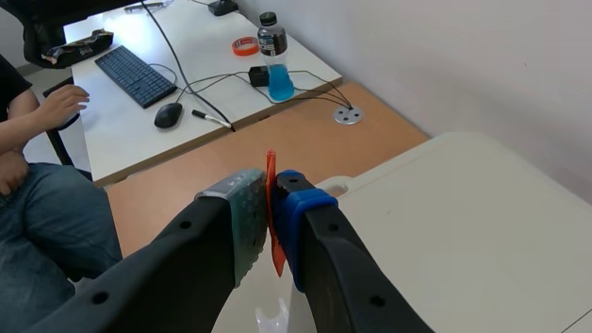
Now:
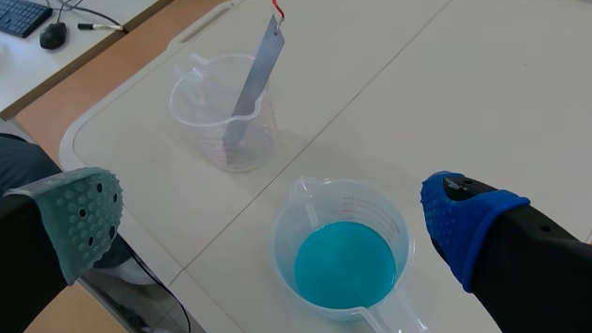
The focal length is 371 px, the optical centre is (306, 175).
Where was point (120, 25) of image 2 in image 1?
[229, 123]
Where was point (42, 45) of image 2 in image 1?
[156, 123]
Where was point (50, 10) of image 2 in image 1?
[174, 88]
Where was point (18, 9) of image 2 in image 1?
[149, 80]
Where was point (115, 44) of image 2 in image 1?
[219, 140]
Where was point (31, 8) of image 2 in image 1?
[160, 81]
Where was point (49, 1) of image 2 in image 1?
[177, 78]
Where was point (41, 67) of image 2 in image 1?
[147, 144]
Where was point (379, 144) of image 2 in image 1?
out of view
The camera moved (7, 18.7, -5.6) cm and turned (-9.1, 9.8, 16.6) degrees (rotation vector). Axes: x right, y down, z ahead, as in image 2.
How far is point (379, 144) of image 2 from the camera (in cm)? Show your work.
Same point in image 1: out of view, so can't triangulate
Depth ≈ 37.5 cm
